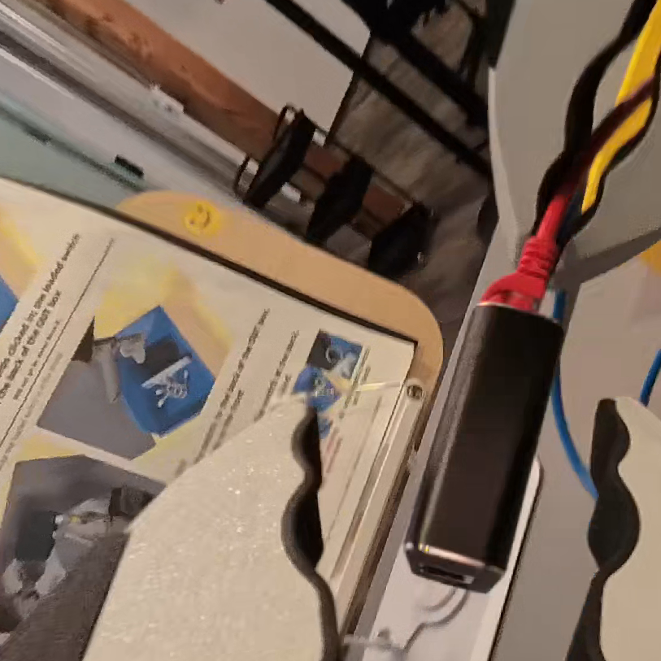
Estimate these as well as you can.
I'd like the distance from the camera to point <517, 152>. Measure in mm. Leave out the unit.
173
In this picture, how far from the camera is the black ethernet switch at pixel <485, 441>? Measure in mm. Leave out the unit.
129
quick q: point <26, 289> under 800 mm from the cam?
yep
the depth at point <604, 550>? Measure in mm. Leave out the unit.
95
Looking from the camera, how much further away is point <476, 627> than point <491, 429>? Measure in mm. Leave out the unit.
324
